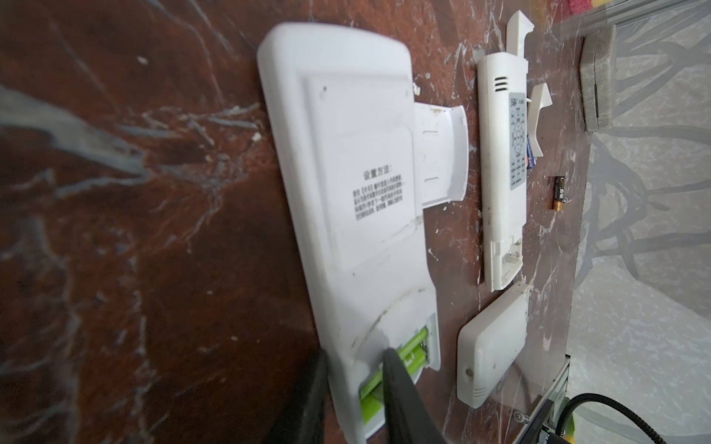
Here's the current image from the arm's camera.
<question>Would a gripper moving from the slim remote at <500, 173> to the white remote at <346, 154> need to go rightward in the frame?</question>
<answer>no</answer>
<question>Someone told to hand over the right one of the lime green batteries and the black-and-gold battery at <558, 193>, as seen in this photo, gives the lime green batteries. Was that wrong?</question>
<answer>yes</answer>
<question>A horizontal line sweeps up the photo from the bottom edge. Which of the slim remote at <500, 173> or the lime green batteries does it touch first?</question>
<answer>the lime green batteries</answer>
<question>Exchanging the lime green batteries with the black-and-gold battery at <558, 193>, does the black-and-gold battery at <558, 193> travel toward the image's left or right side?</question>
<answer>left</answer>
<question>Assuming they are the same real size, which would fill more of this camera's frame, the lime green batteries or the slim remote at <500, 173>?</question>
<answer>the lime green batteries</answer>
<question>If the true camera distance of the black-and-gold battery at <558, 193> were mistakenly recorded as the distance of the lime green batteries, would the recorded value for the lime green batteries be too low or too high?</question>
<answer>too high</answer>
